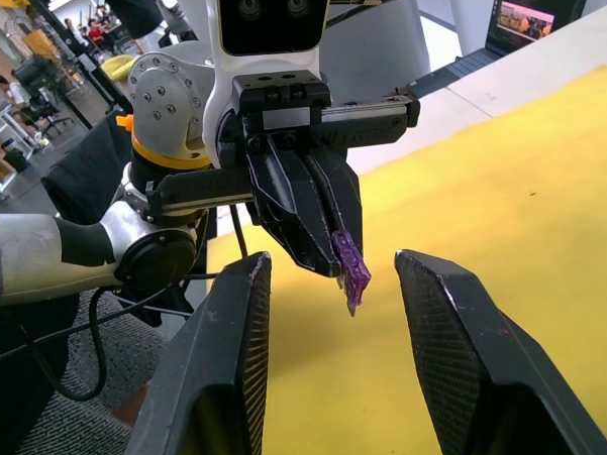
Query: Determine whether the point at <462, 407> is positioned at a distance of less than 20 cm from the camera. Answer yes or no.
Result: yes
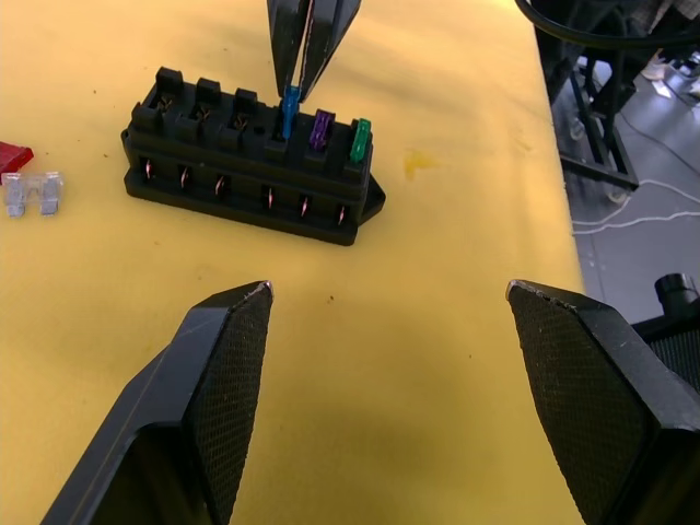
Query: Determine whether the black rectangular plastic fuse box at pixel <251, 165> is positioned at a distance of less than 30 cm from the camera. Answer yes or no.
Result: yes
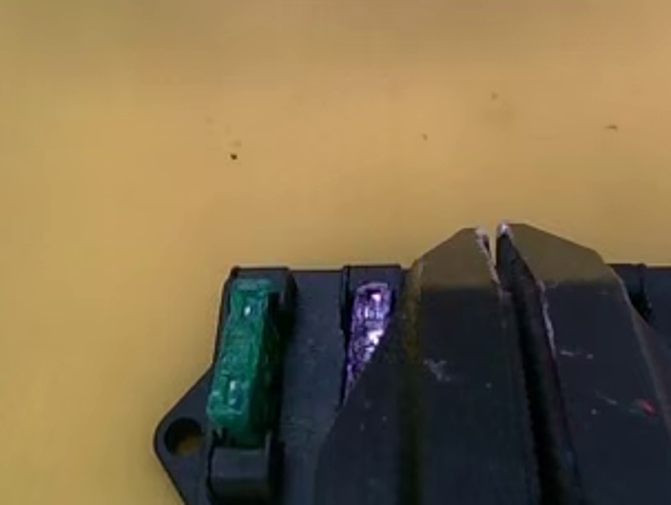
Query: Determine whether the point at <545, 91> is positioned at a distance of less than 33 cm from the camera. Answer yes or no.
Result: yes
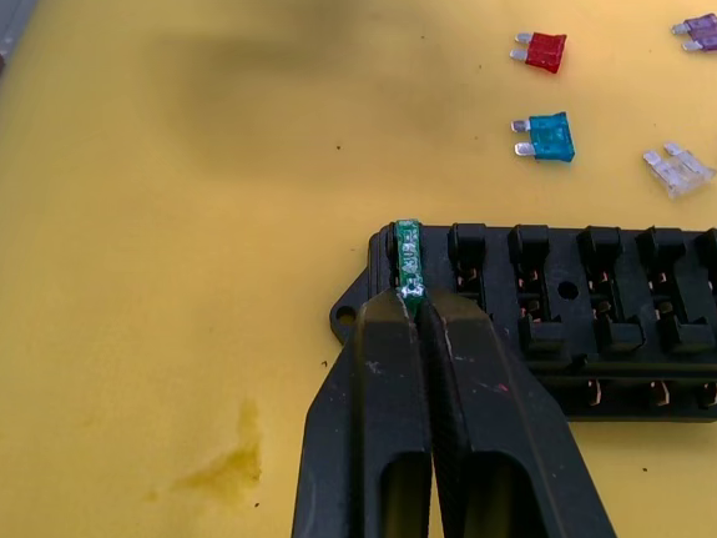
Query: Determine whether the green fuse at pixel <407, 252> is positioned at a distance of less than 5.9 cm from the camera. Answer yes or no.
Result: no
